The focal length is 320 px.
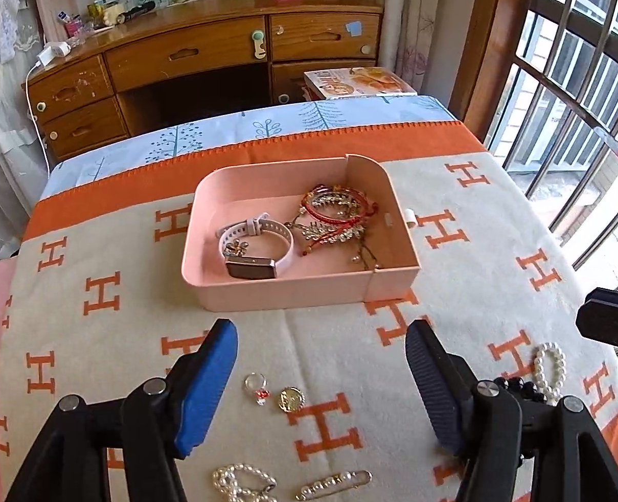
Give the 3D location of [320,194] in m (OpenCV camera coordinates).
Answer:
(0.011, -0.056, 0.308)

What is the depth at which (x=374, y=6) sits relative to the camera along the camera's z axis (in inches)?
27.35

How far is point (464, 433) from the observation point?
6.1cm

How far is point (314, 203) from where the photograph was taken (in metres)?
0.306

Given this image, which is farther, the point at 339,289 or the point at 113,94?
the point at 113,94

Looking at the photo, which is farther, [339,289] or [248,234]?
[248,234]

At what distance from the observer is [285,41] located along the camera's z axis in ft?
2.489

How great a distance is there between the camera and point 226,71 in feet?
2.890

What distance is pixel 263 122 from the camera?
416mm

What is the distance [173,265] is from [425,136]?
35.5 centimetres

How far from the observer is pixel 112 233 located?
0.989 feet

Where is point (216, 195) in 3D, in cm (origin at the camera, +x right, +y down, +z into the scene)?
(-9.2, -5.5, 30.1)

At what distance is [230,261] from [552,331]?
1.007 ft

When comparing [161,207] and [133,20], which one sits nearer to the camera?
[161,207]

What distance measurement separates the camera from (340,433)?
19.6 centimetres

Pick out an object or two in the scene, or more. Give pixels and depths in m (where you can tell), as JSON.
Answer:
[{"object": "book", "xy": [360, 83], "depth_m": 0.691}, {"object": "cream blanket", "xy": [115, 359], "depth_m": 0.224}, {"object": "pink tray", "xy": [218, 288], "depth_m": 0.219}, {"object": "ring", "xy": [256, 385]}, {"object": "gold pendant", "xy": [291, 397], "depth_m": 0.210}, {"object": "wooden desk", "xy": [197, 53], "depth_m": 0.734}]

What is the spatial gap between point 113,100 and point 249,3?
519 mm

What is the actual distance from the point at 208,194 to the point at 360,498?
289 millimetres
